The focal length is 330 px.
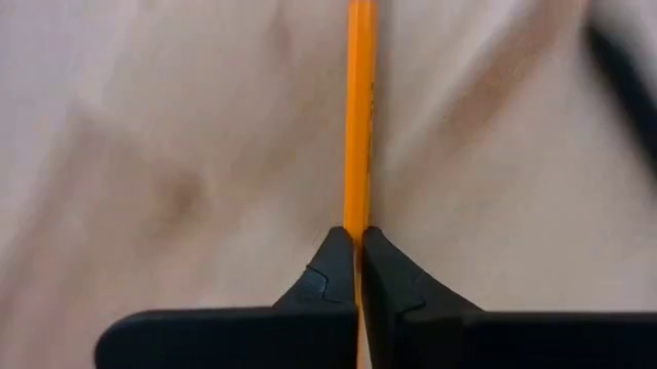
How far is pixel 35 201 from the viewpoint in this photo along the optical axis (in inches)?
3.99

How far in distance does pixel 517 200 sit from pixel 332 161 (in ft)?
0.198

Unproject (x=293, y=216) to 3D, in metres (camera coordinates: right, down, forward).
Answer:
(-0.012, 0.009, 0.104)

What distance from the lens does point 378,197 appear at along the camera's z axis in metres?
0.103

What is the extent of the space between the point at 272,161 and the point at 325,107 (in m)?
0.022

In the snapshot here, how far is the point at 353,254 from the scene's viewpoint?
8.7 cm

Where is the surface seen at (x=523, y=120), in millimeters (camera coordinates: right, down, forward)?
(57, -20, 98)

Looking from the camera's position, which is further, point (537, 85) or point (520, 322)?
point (537, 85)

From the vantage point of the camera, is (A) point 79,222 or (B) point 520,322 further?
(A) point 79,222

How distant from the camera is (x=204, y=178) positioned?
0.330 feet

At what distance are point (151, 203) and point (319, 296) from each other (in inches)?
2.69

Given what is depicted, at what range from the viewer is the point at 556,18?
0.296ft

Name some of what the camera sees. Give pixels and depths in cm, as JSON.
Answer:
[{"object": "orange pencil", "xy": [358, 122], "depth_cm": 9.3}]

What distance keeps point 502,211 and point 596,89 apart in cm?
4.4

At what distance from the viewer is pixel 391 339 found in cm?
6.7

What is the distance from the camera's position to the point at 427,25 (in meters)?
0.090

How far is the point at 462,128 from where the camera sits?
98 mm
